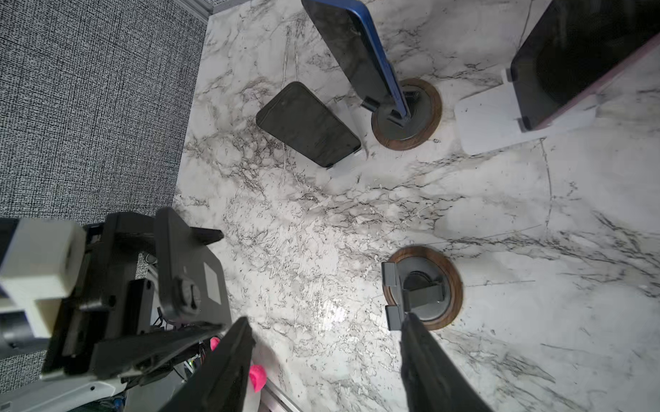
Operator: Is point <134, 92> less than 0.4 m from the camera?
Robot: no
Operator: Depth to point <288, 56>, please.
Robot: around 0.46 m
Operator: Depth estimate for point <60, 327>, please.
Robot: around 0.15 m
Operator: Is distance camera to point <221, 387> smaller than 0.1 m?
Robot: yes
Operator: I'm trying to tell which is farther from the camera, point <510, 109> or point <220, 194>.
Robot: point <220, 194>
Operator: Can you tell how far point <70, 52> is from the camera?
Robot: around 0.48 m
